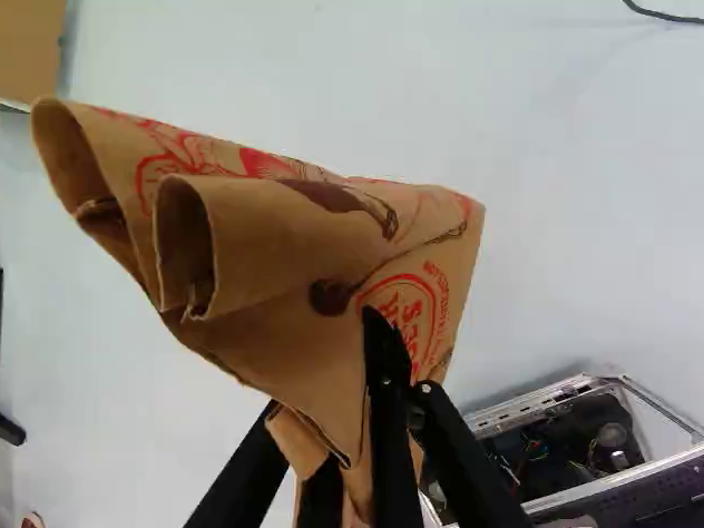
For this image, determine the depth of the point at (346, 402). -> The depth is 11.4 cm.
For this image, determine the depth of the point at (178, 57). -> The depth is 86.8 cm.
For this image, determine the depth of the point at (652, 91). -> The depth is 58.1 cm.
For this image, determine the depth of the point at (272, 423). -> The depth is 10.5 cm.
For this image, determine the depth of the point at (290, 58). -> The depth is 78.4 cm.
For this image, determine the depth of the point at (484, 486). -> The depth is 8.1 cm.
